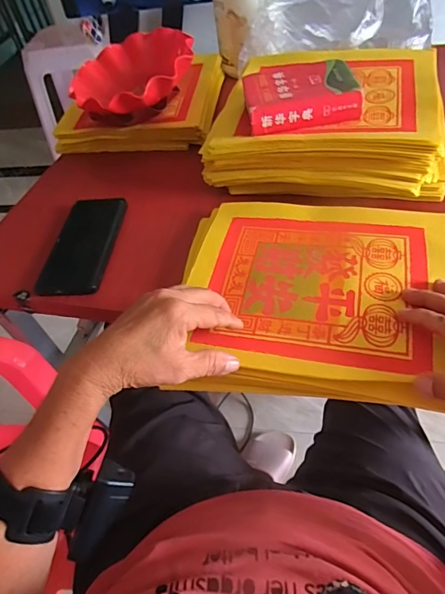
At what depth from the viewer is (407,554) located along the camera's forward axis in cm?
33.0

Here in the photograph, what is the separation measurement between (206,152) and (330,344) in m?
0.290

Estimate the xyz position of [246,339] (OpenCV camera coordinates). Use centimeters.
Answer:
(2.2, 3.9, 38.6)

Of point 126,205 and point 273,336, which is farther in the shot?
point 126,205

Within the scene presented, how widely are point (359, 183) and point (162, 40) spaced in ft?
1.351

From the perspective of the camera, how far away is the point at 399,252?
427 mm

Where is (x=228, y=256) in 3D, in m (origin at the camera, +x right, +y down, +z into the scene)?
(0.007, -0.044, 0.457)

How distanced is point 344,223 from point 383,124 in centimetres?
13.4

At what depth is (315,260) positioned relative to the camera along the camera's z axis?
0.435 m

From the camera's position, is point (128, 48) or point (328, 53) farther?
point (128, 48)

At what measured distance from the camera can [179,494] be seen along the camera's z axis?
42.6cm

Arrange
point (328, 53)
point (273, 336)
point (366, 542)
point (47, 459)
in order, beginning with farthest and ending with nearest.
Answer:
point (328, 53) > point (273, 336) > point (366, 542) > point (47, 459)

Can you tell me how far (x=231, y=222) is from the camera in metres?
0.494

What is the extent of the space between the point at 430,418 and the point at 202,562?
781 millimetres

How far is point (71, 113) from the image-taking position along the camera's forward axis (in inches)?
26.92

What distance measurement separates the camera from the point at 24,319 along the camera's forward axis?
1.932 ft

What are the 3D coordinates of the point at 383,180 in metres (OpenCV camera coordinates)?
(0.186, -0.134, 0.484)

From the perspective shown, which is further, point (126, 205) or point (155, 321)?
point (126, 205)

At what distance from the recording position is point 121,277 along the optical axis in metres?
0.488

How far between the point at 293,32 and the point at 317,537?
30.49 inches

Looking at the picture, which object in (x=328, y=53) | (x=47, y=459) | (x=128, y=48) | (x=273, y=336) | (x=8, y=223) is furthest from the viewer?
(x=128, y=48)

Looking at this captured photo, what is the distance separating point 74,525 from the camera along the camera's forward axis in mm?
317

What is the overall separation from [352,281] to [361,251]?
0.146 ft
